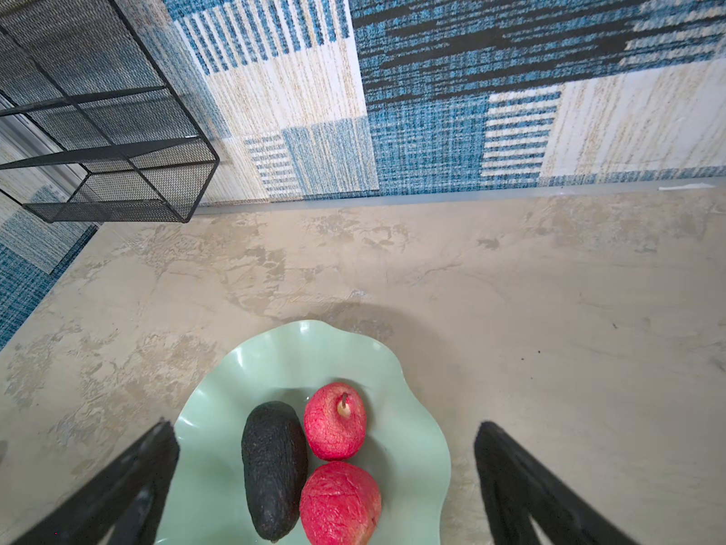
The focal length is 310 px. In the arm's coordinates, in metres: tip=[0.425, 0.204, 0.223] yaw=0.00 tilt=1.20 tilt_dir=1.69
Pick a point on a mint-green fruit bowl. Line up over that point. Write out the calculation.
Mint-green fruit bowl: pixel (215, 425)
Where the gripper would land: (392, 505)
Offset right in the image ≈ -0.155 m
Offset up in the image ≈ 0.062 m
Image right, in the arm's axes = (cos(yaw), sin(yaw)) = (cos(0.00), sin(0.00)) = (1.000, 0.000)
Image up, in the arm's axes = (-sin(yaw), cos(yaw)) = (0.000, 1.000)
Move = offset right * image right + offset up * image up = -0.155 * (1.000, 0.000) + 0.062 * (0.000, 1.000) = (-0.155, 0.062) m
Goal = tip + move = (0.425, 0.204) + (-0.155, 0.062) = (0.270, 0.266) m
Distance to move = sqrt((-0.155)^2 + 0.062^2) = 0.167 m
Already lined up (within 0.02 m)? 0.167 >= 0.02, so no
